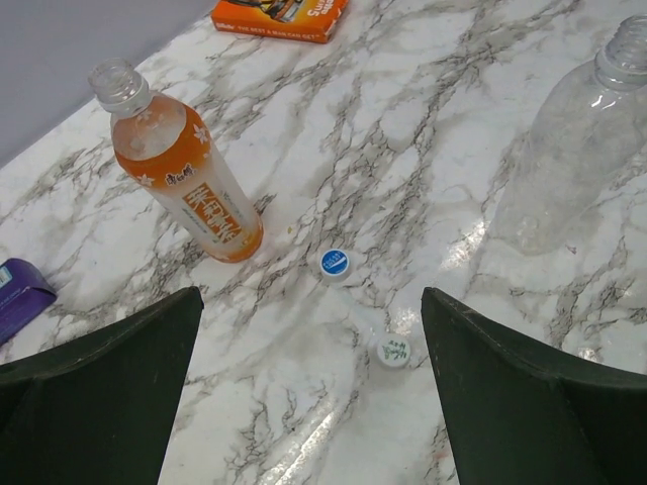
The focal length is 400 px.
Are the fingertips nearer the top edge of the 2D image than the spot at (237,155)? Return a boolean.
False
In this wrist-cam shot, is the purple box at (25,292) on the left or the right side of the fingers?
left
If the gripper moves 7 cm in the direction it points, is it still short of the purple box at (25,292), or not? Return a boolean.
True
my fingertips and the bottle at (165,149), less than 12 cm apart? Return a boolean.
False
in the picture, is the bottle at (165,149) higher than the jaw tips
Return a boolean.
True
